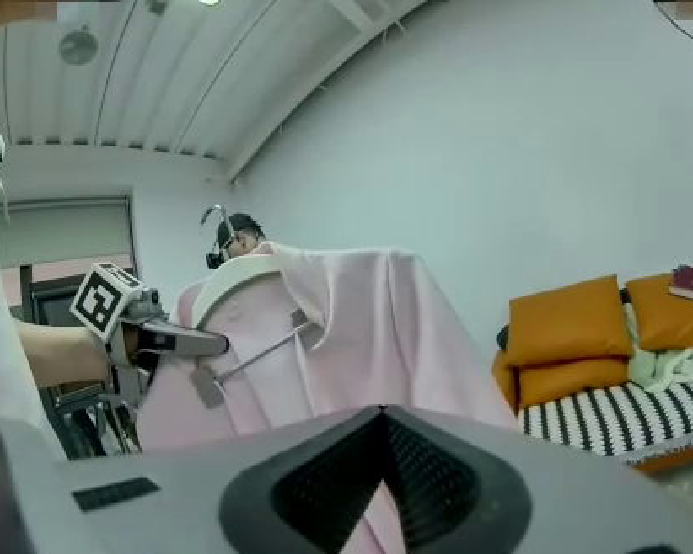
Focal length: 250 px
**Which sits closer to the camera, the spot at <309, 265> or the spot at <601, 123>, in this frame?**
The spot at <309, 265>.

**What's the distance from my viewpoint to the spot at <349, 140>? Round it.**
67 inches.

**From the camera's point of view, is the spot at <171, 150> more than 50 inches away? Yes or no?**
Yes.

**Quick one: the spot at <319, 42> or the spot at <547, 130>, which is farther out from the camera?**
The spot at <319, 42>.

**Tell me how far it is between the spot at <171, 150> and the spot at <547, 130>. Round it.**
119 inches.

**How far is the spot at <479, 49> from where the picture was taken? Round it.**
41 inches.

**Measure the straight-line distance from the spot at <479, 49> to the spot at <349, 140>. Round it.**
41 inches.

